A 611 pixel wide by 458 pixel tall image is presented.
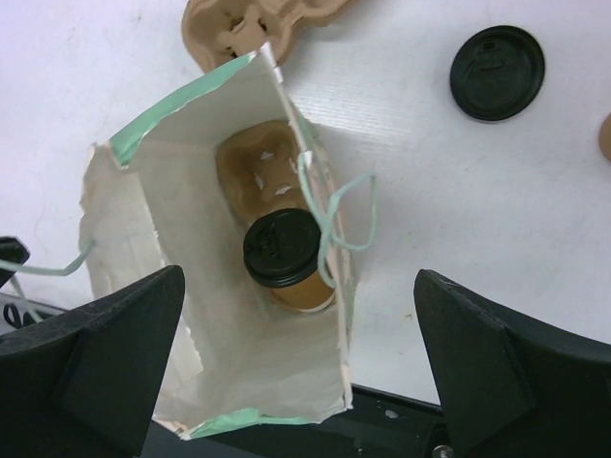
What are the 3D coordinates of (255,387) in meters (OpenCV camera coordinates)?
(-0.038, 0.118, 0.283)

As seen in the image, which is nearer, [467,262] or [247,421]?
[247,421]

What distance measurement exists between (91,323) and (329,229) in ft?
0.440

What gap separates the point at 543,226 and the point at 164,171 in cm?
39.8

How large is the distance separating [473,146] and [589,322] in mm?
238

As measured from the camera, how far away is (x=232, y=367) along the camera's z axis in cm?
32.3

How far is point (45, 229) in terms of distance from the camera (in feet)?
1.807

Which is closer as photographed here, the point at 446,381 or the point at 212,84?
the point at 446,381

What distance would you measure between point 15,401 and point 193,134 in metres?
0.299

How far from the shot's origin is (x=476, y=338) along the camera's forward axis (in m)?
0.096

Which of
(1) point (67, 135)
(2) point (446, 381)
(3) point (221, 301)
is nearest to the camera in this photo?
(2) point (446, 381)

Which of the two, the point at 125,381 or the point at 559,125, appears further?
the point at 559,125

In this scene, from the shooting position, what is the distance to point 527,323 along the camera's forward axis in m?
0.090

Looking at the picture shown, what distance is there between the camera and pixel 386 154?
0.441 meters

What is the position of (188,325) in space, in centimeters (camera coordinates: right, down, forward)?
(-8.9, 7.4, 29.0)

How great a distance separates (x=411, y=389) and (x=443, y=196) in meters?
0.247

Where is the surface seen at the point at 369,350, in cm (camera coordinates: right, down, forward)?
(8.1, 15.4, 48.4)

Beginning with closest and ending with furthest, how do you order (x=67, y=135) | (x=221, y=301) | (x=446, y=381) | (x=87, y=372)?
(x=87, y=372) < (x=446, y=381) < (x=221, y=301) < (x=67, y=135)

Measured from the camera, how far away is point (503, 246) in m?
0.432

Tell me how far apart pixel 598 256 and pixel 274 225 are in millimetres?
355

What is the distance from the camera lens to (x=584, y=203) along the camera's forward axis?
1.337 ft

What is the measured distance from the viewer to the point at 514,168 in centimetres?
41.6

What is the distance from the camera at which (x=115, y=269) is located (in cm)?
25.3
